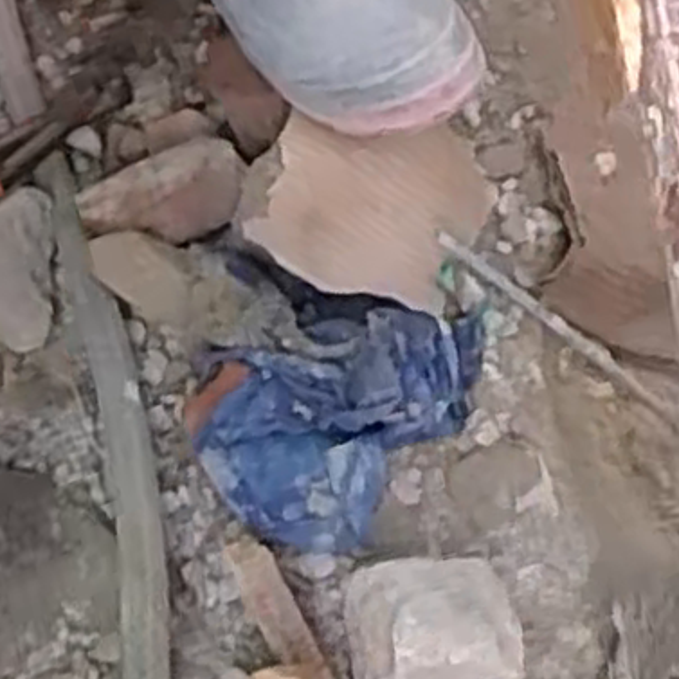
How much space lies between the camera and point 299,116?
0.669 m

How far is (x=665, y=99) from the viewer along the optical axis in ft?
1.401

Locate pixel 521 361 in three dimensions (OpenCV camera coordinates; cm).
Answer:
(9.7, 1.2, 68.7)

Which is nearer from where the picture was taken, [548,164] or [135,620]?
[135,620]

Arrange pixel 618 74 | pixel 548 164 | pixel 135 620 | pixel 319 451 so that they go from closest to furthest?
pixel 618 74, pixel 135 620, pixel 319 451, pixel 548 164

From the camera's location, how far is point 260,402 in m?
0.581

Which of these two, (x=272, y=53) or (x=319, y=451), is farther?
(x=272, y=53)

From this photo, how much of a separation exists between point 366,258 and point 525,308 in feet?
0.324

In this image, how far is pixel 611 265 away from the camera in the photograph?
71.3 centimetres

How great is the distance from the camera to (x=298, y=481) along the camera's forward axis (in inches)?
23.26

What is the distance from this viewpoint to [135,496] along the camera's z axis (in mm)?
572

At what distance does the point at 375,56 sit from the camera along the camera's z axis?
620mm

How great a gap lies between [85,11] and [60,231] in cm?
17.9

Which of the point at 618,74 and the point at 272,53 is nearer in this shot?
the point at 618,74

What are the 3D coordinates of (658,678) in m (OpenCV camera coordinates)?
(0.130, 0.138, 0.518)

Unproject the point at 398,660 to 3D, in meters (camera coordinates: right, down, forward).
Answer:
(0.025, 0.134, 0.528)

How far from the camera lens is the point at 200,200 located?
66.5 centimetres

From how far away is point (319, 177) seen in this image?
0.662 meters

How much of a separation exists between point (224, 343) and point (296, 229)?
7.9 centimetres

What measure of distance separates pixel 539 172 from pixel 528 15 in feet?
0.379

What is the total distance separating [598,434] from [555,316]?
3.09 inches

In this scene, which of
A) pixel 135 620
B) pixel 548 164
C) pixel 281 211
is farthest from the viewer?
pixel 548 164

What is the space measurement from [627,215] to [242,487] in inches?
11.35
